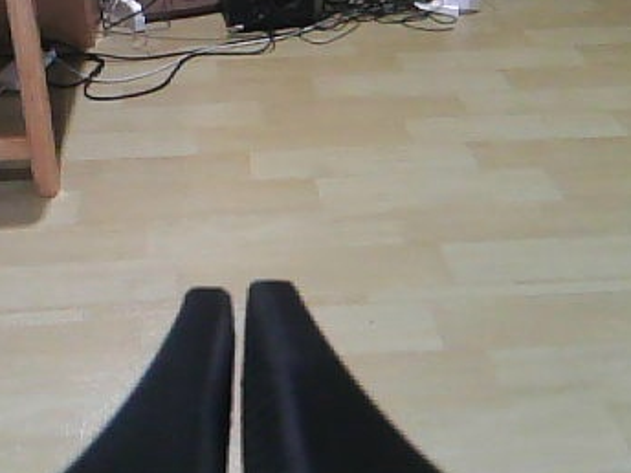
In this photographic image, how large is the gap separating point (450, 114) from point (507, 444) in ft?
3.27

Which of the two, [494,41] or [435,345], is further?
[494,41]

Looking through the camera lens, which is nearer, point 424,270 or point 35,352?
point 35,352

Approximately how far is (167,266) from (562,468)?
0.72 metres

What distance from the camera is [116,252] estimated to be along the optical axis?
5.461ft

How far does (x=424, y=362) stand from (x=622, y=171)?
2.472ft

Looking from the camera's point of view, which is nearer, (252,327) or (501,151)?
(252,327)

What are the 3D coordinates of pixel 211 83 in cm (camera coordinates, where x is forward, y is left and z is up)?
(226.0, 26.0, 38.6)

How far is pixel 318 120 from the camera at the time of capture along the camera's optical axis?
82.82 inches

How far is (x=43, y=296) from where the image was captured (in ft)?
5.11

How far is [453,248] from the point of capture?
170.0 cm

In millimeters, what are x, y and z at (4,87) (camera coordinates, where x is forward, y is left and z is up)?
(2208, 781, 372)

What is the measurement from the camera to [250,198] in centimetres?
181.7

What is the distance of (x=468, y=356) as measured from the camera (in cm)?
146.5

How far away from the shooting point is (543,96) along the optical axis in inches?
87.47

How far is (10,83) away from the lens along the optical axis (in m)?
2.21

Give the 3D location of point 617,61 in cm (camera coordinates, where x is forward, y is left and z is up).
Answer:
(239.5, -78.1, 45.8)

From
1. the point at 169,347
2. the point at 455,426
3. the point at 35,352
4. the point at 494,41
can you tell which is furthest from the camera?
the point at 494,41

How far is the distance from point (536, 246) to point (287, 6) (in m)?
1.15

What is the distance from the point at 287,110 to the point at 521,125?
1.768ft

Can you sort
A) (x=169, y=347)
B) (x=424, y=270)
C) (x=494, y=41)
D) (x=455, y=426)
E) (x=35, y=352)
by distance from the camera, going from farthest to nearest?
(x=494, y=41) > (x=424, y=270) > (x=35, y=352) > (x=455, y=426) > (x=169, y=347)

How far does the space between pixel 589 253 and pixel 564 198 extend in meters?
0.19

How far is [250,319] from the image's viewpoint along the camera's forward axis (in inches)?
4.23
